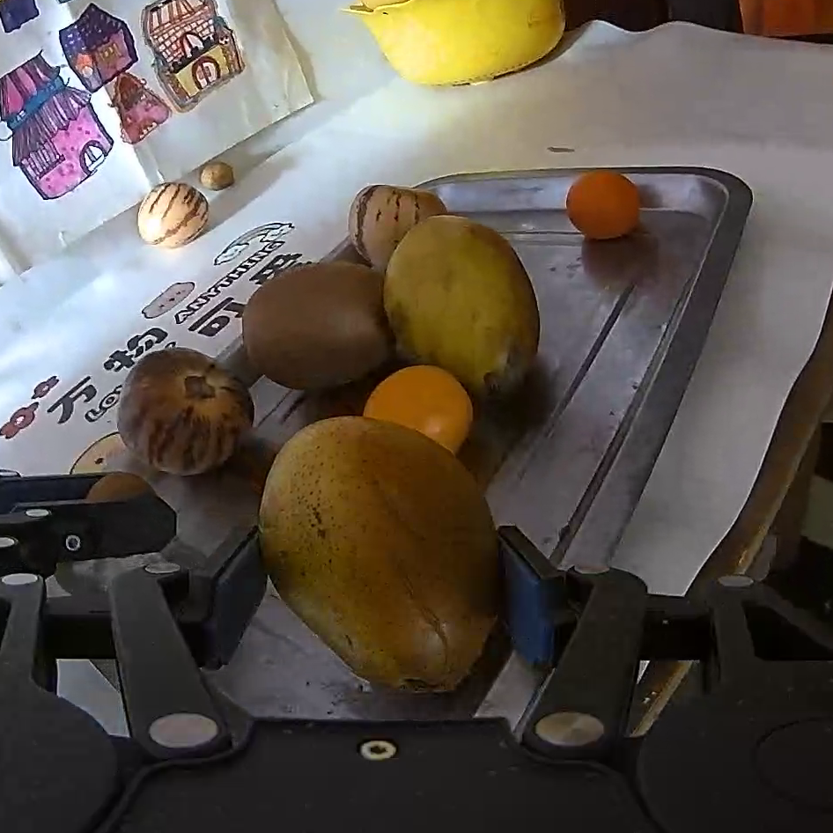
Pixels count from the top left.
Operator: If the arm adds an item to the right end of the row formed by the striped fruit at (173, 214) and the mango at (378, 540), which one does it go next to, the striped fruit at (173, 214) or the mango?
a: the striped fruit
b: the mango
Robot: b
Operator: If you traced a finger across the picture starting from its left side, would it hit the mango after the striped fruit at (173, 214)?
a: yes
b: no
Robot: a
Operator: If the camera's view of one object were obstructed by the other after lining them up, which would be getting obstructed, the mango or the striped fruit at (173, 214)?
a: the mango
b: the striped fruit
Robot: b
